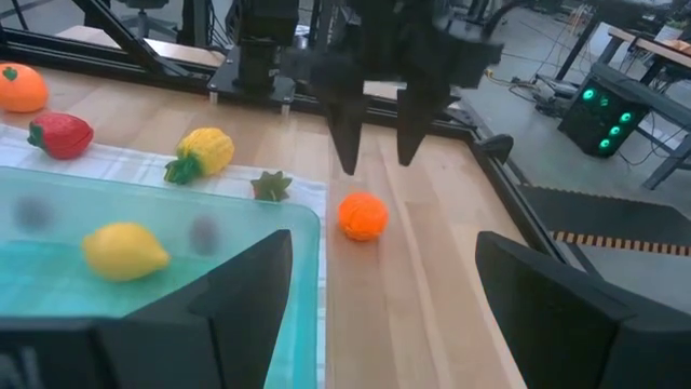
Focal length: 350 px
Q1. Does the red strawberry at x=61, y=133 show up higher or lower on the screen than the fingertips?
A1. The red strawberry at x=61, y=133 is higher in the picture.

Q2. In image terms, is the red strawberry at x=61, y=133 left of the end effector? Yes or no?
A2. yes

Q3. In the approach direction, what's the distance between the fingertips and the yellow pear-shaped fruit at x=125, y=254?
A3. To be level with the yellow pear-shaped fruit at x=125, y=254, the gripper must still advance 12.2 centimeters.

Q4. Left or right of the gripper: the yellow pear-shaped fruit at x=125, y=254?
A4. To grasp the yellow pear-shaped fruit at x=125, y=254, the jaws have to slide left.

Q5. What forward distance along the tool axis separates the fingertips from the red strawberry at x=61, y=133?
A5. The forward distance from the fingertips along the tool axis to the red strawberry at x=61, y=133 is 23.5 centimeters.

